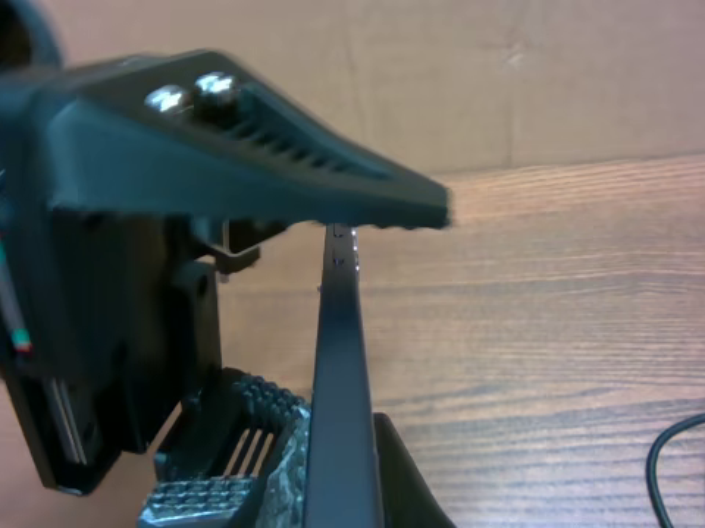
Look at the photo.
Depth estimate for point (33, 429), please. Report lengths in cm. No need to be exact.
12 centimetres
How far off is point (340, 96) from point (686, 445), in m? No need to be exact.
0.40 metres
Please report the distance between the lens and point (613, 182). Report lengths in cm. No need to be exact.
45 centimetres
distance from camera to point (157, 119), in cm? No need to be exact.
9 centimetres
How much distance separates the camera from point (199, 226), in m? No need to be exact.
0.18 metres
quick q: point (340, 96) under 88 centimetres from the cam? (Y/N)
Y
